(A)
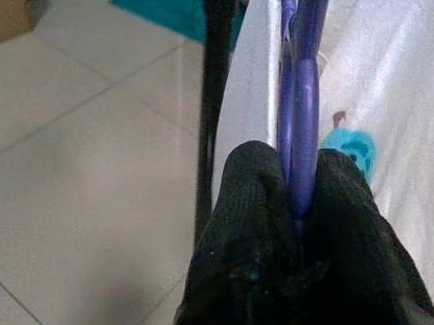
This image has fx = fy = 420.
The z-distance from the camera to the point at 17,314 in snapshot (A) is 86.2 centimeters.
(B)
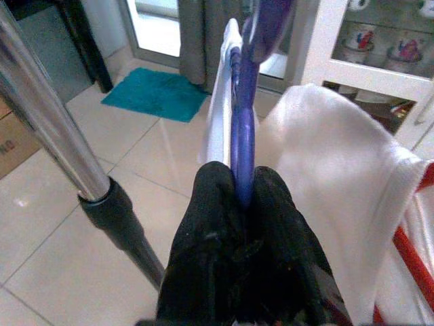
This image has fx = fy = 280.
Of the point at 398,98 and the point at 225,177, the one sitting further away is the point at 398,98.
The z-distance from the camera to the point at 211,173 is 7.9 centimeters.
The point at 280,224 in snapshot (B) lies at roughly 6.5 centimeters from the camera.
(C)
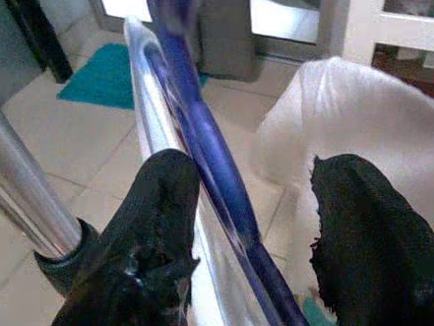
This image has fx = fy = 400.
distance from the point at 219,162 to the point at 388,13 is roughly 70.5 centimeters
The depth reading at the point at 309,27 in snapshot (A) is 7.2 centimeters.
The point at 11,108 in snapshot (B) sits 11.9 centimeters from the camera.
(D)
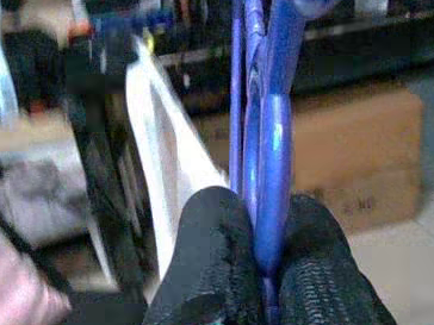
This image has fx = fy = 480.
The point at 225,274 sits 6.5 centimeters from the camera.
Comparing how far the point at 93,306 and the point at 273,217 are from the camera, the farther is the point at 93,306.
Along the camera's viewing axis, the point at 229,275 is 6.5 centimeters out.
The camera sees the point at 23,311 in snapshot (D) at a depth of 78.8 centimeters.
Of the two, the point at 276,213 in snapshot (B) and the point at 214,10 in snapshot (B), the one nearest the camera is the point at 276,213 in snapshot (B).
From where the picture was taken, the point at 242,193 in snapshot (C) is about 9.9 centimeters away.
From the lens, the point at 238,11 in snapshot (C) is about 105.7 centimeters away.
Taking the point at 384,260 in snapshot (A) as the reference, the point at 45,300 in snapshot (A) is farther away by 81.7 centimeters.
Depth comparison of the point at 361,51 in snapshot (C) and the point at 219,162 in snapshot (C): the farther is the point at 361,51 in snapshot (C).
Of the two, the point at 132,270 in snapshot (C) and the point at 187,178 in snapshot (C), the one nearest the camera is the point at 132,270 in snapshot (C).
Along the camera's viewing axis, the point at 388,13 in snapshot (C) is 67.8 centimeters out.
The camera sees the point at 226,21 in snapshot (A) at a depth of 32.4 centimeters.
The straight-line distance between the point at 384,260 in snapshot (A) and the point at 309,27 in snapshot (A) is 4.1 centimeters.
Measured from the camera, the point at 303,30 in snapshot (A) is 7.3 centimeters away.
